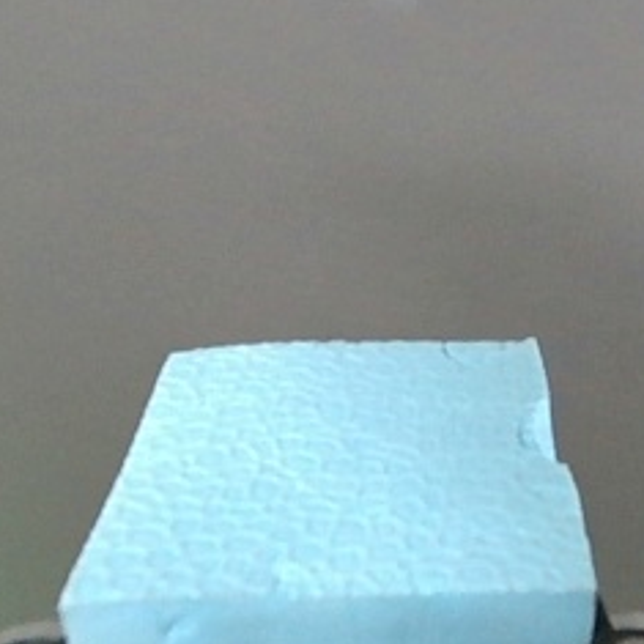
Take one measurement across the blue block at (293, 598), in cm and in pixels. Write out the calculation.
True span ≈ 5.5 cm
Edges: (61, 598), (593, 598)
Span in pixels = 593 − 61 = 532 px
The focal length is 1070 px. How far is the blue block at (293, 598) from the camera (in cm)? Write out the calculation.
Depth = focal length × true span / span in pixels = 1070 × 5.5 / 532 = 11.1 cm
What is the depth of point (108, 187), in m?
0.52
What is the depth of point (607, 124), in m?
0.51
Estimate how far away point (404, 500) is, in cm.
12.2
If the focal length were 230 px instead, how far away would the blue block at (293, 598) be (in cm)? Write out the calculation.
Depth = focal length × true span / span in pixels = 230 × 5.5 / 532 = 2.4 cm
